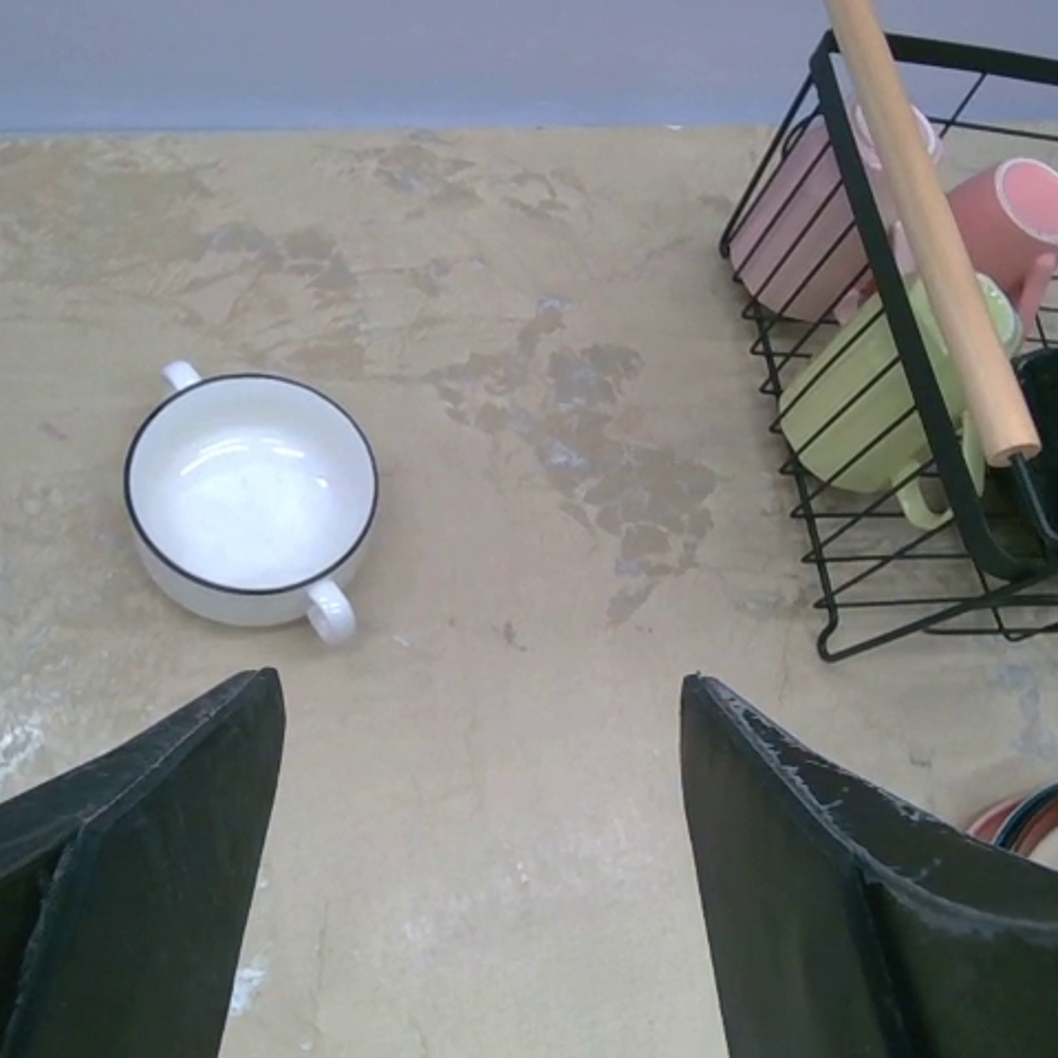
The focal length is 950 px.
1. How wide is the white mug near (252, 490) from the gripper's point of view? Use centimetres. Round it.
About 11 centimetres
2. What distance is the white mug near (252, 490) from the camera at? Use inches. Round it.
About 18 inches
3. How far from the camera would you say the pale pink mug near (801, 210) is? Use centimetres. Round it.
About 52 centimetres
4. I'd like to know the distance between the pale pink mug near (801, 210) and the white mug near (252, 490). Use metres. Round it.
About 0.33 metres
